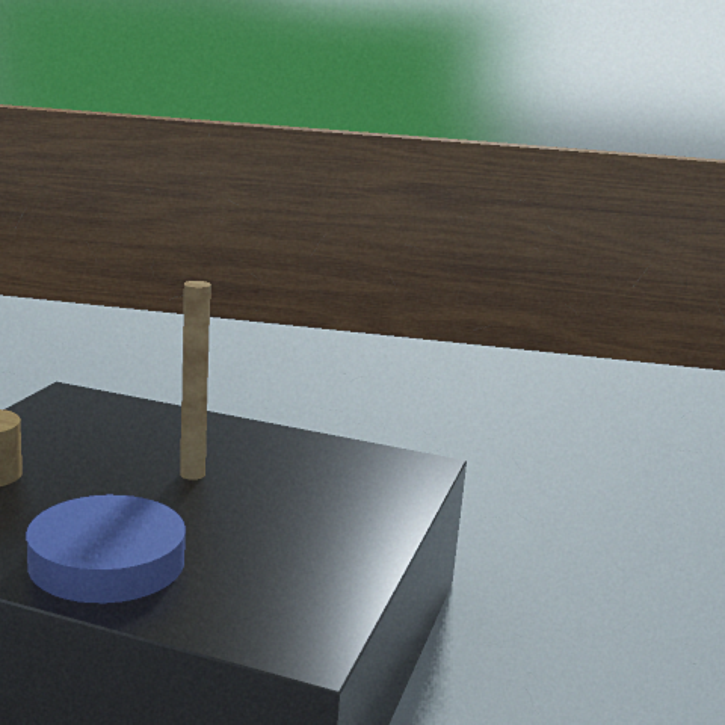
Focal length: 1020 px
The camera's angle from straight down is 72°.
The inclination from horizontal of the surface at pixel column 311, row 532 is 0°.
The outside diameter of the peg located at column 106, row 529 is 1.6 inches.
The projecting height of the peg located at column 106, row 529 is 0.4 inches.
